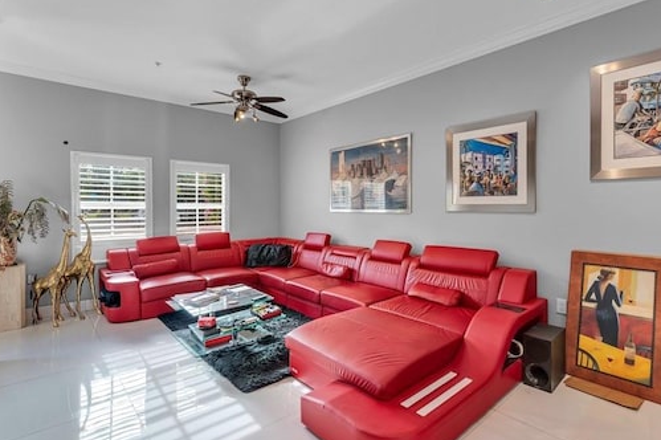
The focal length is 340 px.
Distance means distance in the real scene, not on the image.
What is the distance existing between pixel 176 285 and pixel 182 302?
92 cm

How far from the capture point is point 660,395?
7.62ft

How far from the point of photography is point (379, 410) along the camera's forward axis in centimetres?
201

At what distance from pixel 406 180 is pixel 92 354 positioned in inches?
149

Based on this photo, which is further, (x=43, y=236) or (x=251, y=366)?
(x=43, y=236)

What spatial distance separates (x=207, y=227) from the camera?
6.07 meters

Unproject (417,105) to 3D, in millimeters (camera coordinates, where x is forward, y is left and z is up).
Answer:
(4135, -1117, 1452)

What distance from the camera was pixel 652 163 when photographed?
2.40m

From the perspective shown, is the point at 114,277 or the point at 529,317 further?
the point at 114,277

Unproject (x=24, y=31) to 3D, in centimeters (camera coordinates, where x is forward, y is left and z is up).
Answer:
(348, 297, 186)

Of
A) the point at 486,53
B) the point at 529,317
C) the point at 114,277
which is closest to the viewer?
the point at 529,317

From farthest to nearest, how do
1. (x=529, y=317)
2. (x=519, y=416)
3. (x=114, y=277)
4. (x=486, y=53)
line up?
(x=114, y=277)
(x=486, y=53)
(x=529, y=317)
(x=519, y=416)

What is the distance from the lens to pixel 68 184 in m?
4.82

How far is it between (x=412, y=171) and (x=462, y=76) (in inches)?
49.3

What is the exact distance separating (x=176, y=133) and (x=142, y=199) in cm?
116

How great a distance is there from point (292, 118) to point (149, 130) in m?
2.33

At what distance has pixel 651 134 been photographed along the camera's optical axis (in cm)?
240

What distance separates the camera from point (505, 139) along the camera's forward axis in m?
3.28

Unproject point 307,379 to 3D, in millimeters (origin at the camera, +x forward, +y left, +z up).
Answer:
(2779, 158, -1241)

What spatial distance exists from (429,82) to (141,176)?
173 inches

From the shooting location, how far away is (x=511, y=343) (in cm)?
276

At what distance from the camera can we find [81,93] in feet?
15.9

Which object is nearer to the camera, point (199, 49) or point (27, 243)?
point (199, 49)
